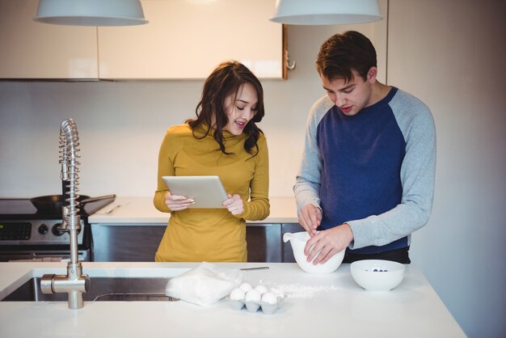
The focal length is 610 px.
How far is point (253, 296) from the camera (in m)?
1.62
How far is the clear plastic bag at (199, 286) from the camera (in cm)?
172.8
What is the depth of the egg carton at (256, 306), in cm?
163.7
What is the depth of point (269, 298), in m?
1.61
